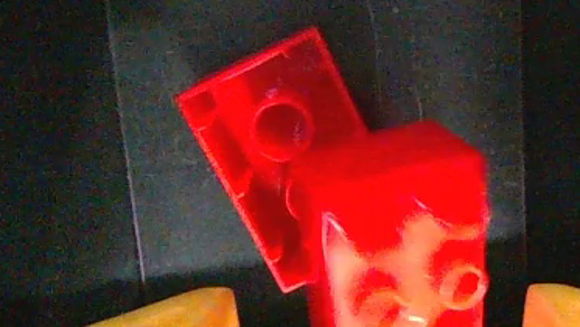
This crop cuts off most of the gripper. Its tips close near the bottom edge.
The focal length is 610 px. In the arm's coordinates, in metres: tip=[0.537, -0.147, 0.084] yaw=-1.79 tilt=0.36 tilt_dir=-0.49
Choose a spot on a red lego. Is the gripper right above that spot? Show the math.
Red lego: at (280, 105)
Spot straight below the gripper: (378, 297)
Error right in the picture ≈ -0.016 m
Error up in the picture ≈ 0.029 m
Picture right, in the arm's axes = (cos(yaw), sin(yaw)) = (cos(-1.79), sin(-1.79)) = (-0.217, -0.976)
Picture up, in the arm's axes = (-sin(yaw), cos(yaw)) = (0.976, -0.217)
Move = error right × picture right + error up × picture up = -0.016 × (-0.217, -0.976) + 0.029 × (0.976, -0.217) = (0.032, 0.009) m
New position = tip + move = (0.537, -0.147) + (0.032, 0.009) = (0.569, -0.138) m
Distance to move = √(0.032² + 0.009²) = 0.033 m
Lined up (within 0.02 m)? 0.033 ≥ 0.02, so no
